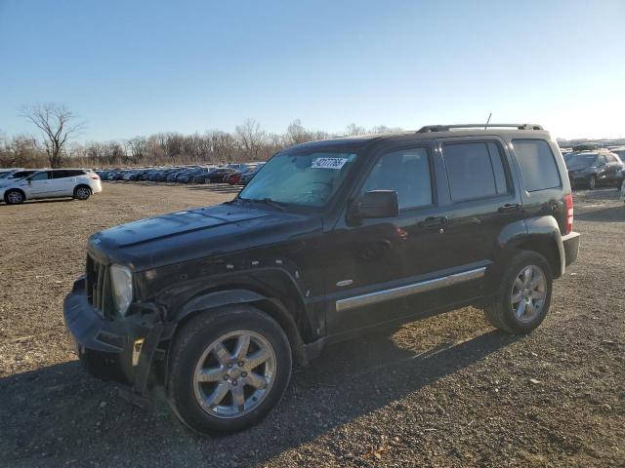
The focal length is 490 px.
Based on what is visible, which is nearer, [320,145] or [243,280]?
[243,280]

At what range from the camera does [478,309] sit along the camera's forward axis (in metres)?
5.62

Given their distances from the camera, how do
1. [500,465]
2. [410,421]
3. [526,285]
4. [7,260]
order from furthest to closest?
[7,260] → [526,285] → [410,421] → [500,465]

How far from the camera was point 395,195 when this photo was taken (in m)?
3.55

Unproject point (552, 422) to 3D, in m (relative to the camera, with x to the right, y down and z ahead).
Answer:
(1.60, 1.26, 3.26)

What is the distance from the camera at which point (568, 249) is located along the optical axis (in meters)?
5.23

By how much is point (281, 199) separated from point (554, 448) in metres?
2.61

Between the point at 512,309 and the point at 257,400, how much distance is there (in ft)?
8.77

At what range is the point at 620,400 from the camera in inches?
139

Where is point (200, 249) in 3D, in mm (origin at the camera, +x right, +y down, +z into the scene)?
(-713, 97, 3115)

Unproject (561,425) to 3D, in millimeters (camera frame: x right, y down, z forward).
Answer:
(1640, 1266, 3223)

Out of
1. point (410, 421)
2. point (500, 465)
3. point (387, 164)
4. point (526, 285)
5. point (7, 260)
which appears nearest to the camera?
point (500, 465)

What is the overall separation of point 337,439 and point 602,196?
1954 centimetres

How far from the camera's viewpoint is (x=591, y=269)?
7254 millimetres

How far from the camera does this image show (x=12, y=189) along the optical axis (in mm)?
24203

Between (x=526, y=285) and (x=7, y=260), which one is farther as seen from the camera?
(x=7, y=260)

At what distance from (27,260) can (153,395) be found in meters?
7.47

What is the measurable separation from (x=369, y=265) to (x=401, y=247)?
33 cm

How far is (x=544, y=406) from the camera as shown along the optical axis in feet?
11.4

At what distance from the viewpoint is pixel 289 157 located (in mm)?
4656

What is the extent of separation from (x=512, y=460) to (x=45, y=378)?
3623 mm

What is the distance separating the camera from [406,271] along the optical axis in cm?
394
